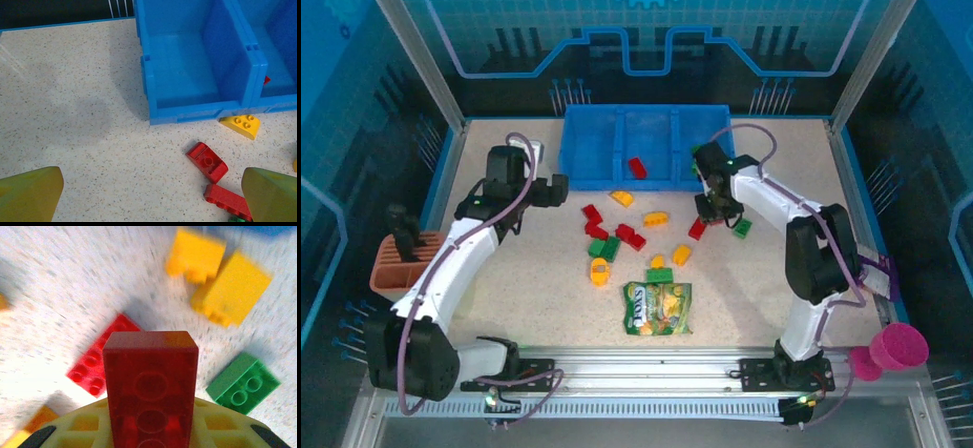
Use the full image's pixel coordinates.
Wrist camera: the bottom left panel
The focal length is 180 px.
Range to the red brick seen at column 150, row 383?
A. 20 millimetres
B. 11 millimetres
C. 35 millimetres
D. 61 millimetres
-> D
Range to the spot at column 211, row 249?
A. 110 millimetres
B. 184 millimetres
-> A
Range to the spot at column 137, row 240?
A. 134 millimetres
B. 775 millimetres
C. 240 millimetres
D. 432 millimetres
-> A
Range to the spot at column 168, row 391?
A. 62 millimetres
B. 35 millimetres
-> A
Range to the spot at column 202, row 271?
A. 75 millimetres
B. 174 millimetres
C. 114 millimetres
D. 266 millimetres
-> C
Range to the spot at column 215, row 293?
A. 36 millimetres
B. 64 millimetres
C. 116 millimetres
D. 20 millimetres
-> C
